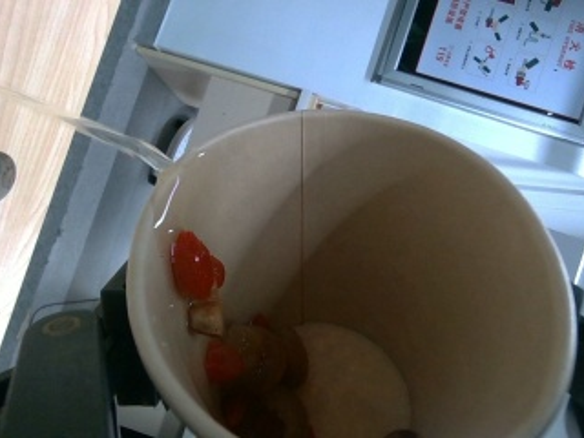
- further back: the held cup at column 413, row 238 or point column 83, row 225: point column 83, row 225
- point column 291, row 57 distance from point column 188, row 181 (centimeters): 151
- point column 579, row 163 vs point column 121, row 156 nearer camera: point column 579, row 163
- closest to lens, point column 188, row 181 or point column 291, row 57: point column 188, row 181
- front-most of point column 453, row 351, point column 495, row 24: point column 453, row 351
